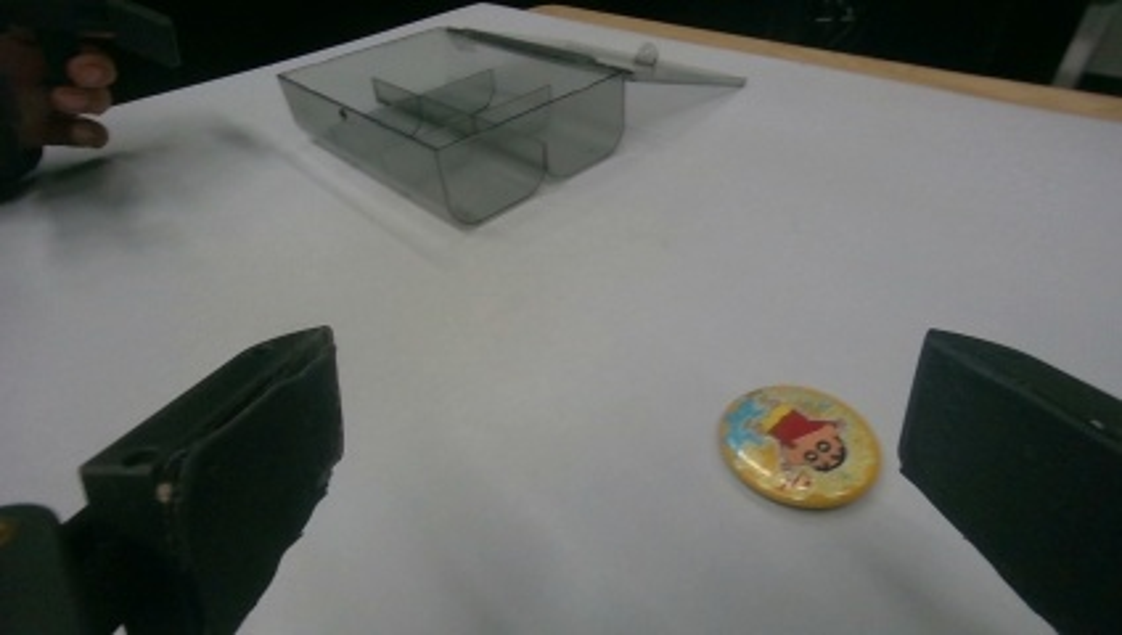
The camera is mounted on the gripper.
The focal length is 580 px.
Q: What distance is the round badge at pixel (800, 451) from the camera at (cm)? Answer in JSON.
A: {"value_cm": 16.7}
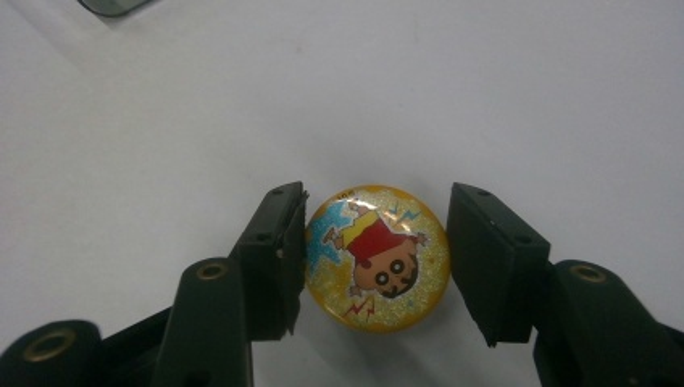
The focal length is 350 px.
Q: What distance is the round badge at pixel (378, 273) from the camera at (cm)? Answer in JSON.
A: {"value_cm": 8.6}
